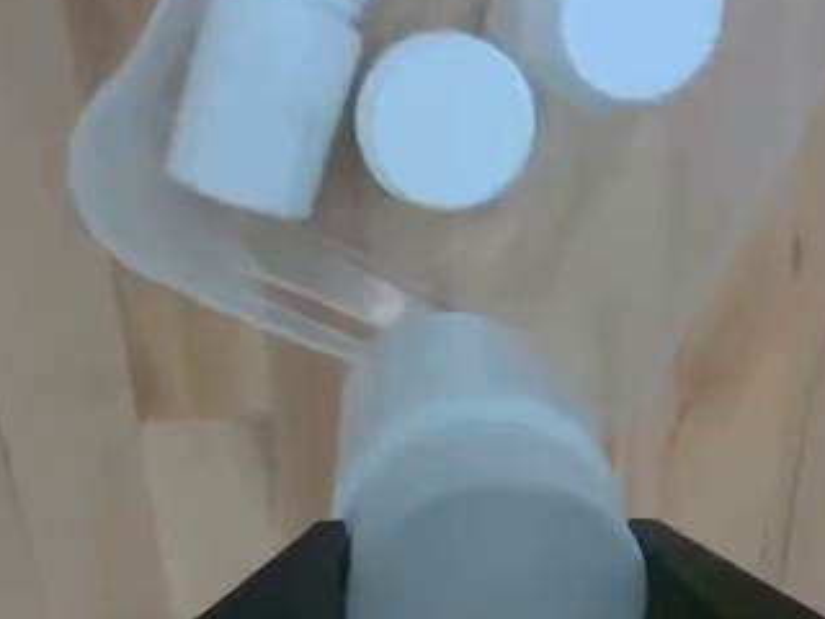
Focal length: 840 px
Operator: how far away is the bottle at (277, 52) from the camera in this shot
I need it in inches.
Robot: The bottle at (277, 52) sits 7.9 inches from the camera.
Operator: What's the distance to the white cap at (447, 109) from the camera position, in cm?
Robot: In this image, the depth of the white cap at (447, 109) is roughly 17.7 centimeters.
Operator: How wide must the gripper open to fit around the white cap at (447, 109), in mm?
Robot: A grasp on the white cap at (447, 109) requires a jaw opening of about 38 millimeters.
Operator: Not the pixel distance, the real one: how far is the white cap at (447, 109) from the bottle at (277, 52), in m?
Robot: Taking depth into account, the white cap at (447, 109) and the bottle at (277, 52) are 0.051 meters apart.
